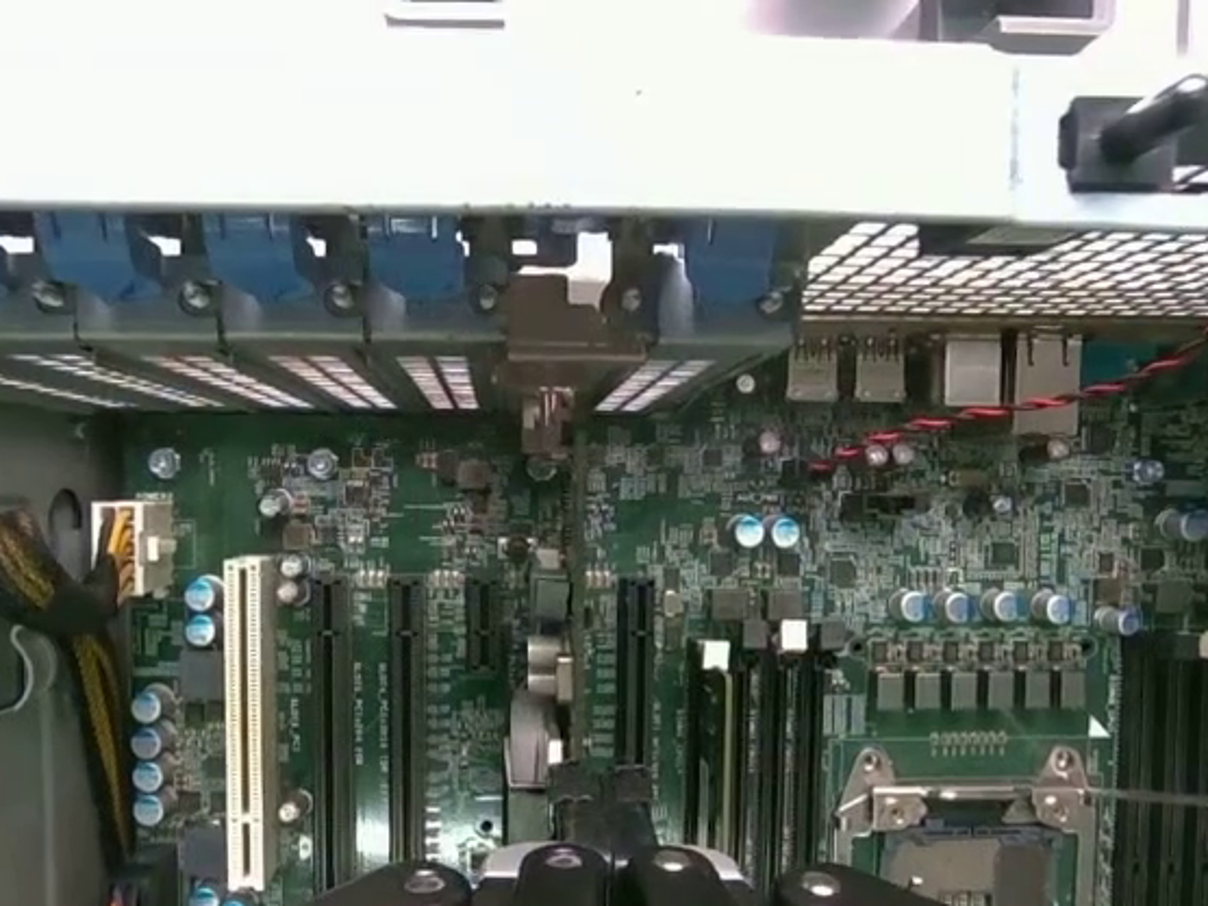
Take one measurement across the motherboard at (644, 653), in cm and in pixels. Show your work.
Physical size ≈ 27.5 cm
Edges: (130, 646), (1123, 660)
Size in pixels = √((1123 − 130)² + (660 − 646)²) = 993 px
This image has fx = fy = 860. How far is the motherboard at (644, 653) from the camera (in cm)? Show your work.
Depth = focal length × physical size / size in pixels = 860 × 27.5 / 993 = 23.8 cm
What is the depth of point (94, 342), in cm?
12.0
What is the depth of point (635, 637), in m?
0.227
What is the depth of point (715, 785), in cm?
21.5
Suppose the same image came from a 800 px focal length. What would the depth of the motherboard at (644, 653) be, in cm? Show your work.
Depth = focal length × physical size / size in pixels = 800 × 27.5 / 993 = 22.2 cm
